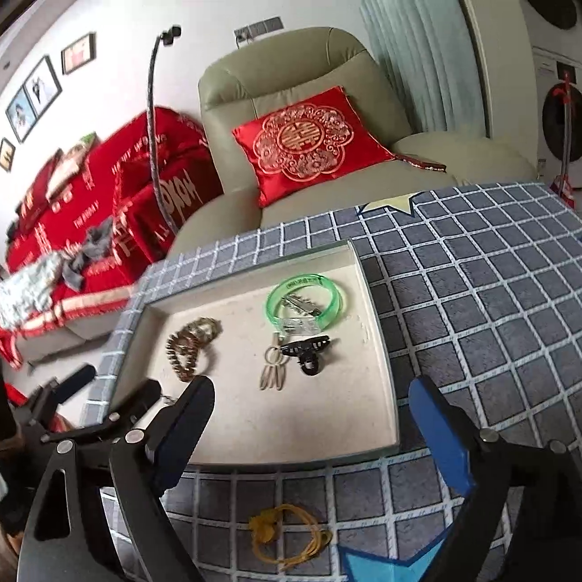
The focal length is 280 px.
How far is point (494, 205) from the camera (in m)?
0.303
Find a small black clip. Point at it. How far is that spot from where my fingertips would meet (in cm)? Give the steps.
Where the fingertips would meet: at (312, 381), depth ≈ 12.9 cm
Small black clip: at (306, 350), depth ≈ 22.9 cm
Forward = object depth − fingertip depth = 22.9 − 12.9 = 10.0 cm
Right of the fingertips ≈ -0.4 cm
Down from the fingertips ≈ 0.1 cm
Distance = √(forward² + right² + down²) = √(10.0² + (-0.4)² + 0.1²) = 10.0 cm
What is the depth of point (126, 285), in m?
0.896
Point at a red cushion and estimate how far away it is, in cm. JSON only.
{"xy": [316, 140], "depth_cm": 70.7}
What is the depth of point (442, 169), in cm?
55.6
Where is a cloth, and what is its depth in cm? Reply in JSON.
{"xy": [97, 241], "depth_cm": 96.2}
